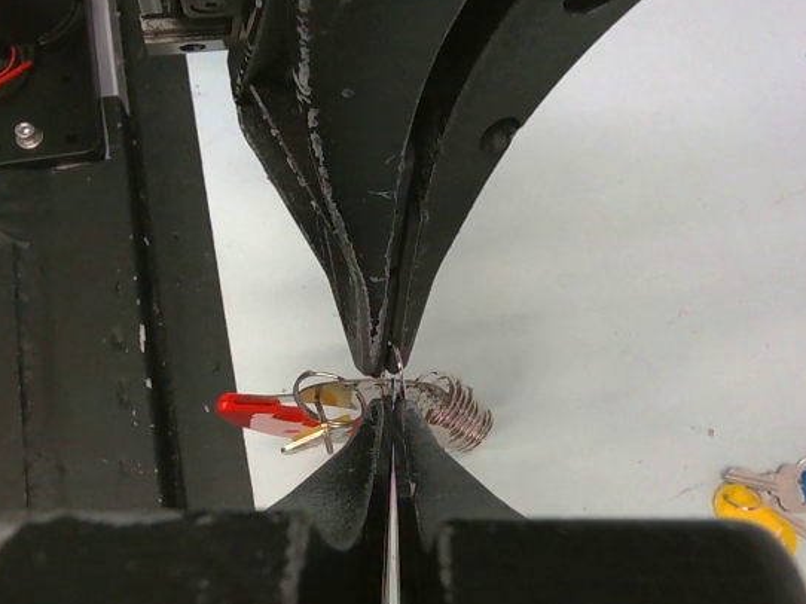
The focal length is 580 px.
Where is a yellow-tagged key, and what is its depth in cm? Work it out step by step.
Pixel: (736, 503)
Edges: (715, 493), (796, 534)
Apparent size = √((796 − 715)² + (534 − 493)²) = 91 px
Physical size ≈ 4.7 cm
Depth = focal length × physical size ÷ apparent size = 580 × 4.7 ÷ 91 = 30.0 cm
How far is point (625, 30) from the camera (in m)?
0.39
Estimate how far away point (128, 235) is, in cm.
31.5
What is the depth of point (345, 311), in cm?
15.8
